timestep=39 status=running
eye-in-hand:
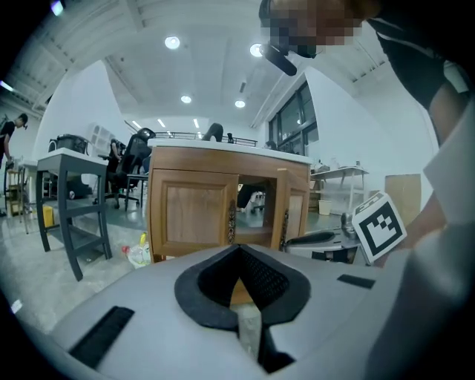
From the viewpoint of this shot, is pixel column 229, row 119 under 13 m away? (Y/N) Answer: Y
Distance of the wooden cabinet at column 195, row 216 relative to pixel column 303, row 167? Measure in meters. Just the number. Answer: 0.42
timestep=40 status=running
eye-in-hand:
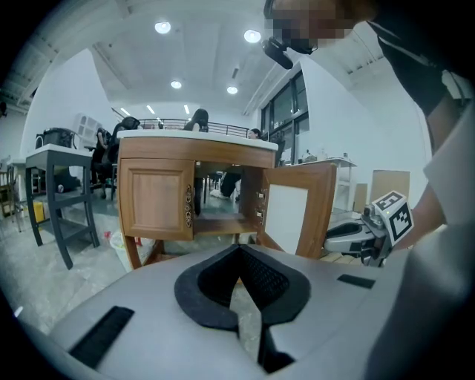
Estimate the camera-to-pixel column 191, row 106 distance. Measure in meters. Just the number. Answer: 4.94
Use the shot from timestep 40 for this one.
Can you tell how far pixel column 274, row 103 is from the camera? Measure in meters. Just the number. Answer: 4.46
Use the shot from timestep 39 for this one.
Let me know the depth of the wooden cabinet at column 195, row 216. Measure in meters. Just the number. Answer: 0.32
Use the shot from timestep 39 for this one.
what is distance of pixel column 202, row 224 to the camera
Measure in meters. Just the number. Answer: 0.33
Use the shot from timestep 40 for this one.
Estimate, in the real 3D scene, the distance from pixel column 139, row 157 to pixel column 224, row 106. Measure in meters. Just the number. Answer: 6.90
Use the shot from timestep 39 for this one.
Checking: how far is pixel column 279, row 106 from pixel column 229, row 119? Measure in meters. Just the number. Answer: 2.93
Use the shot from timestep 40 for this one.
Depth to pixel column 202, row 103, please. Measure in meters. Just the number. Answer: 5.03
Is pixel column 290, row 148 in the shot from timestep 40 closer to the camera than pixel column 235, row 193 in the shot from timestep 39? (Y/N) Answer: N
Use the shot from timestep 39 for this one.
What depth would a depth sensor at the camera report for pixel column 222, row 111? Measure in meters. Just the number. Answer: 5.40
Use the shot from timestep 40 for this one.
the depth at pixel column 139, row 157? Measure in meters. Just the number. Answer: 0.29
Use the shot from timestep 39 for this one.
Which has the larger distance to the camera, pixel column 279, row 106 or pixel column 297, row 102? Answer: pixel column 279, row 106
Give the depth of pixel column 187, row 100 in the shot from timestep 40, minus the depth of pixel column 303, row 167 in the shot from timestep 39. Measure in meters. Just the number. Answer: 4.28
